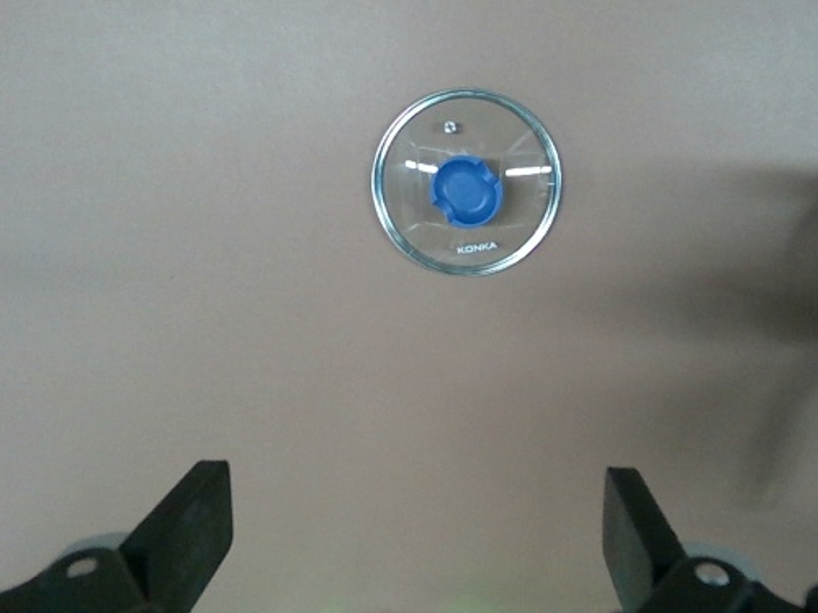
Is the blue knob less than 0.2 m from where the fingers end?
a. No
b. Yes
a
